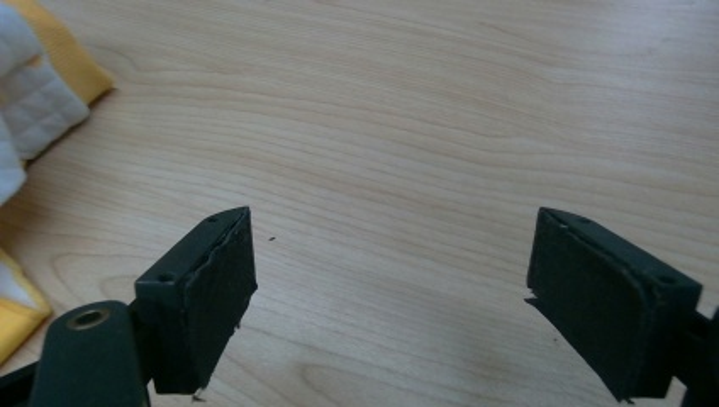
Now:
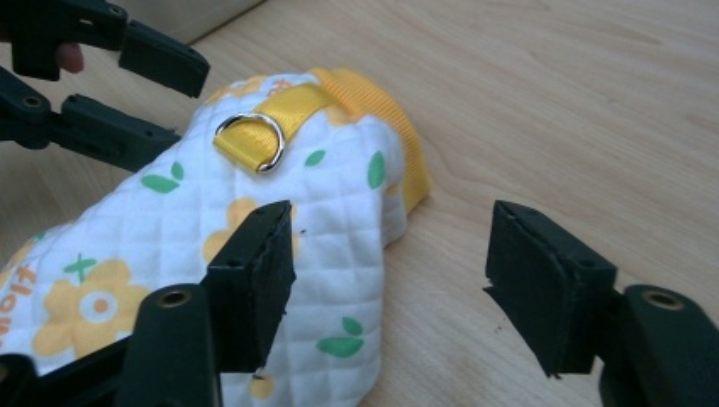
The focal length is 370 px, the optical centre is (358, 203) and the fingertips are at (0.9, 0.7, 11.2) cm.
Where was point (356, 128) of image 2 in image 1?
out of view
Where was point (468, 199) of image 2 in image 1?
[151, 83]
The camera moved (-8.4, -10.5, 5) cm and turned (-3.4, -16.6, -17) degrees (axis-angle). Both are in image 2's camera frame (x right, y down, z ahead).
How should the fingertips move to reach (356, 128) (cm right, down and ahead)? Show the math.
In image 1: out of view, so can't triangulate
Estimated depth: about 13.0 cm
Right of the camera = (x - centre x) * depth / focal length = (356 - 358) * 13.0 / 370 = -0.1 cm
Down from the camera = (y - centre y) * depth / focal length = (128 - 203) * 13.0 / 370 = -2.6 cm
Offset = (right, down, depth) - fingertips = (-0.1, -2.6, 13.0) - (0.9, 0.7, 11.2) = (-1.0, -3.3, 1.8) cm
Between the fingers? no
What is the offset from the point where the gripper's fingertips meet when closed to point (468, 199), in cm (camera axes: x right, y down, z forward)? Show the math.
In image 1: (151, 83)
Lens distortion: small
Without the rotation = (151, 83) rotated by (3.4, 16.6, 17) degrees = (313, 34)
Disparity in y = 34 - 199 = -165 px
Pixels from centre = 34 - 203 = -169 px
Depth = (focal length * move down - pixels from centre * move ahead) / disparity = (370 * (-10.5) - (-169) * 5) / (-165) = (-3885 - (-845)) / (-165) = -3040 / (-165) = 18.4 cm
Right of the camera = (x - centre x) * depth / focal length = (468 - 358) * 18.4 / 370 = 5.5 cm
Down from the camera = (y - centre y) * depth / focal length = (199 - 203) * 18.4 / 370 = -0.2 cm
Offset = (right, down, depth) - fingertips = (5.5, -0.2, 18.4) - (0.9, 0.7, 11.2) = (4.6, -0.9, 7.2) cm
Between the fingers? no
